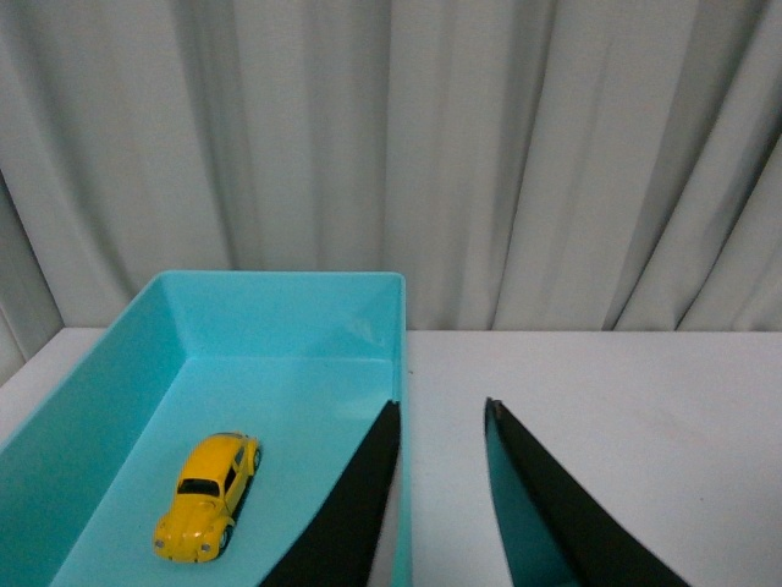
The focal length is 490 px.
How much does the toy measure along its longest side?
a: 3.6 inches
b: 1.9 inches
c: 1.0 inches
a: 3.6 inches
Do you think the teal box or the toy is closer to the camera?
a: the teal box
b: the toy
b: the toy
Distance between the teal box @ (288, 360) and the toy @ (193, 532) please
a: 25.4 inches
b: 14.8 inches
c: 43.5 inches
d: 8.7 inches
d: 8.7 inches
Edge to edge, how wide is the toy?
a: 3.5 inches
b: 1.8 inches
b: 1.8 inches
